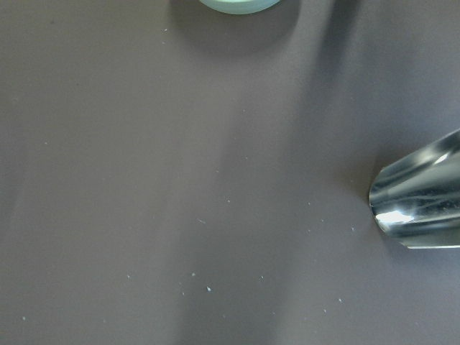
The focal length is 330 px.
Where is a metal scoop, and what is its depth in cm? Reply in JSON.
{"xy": [420, 202], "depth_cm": 27.7}
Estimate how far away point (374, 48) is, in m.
0.316
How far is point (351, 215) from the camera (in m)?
0.302
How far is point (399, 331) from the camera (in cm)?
28.5
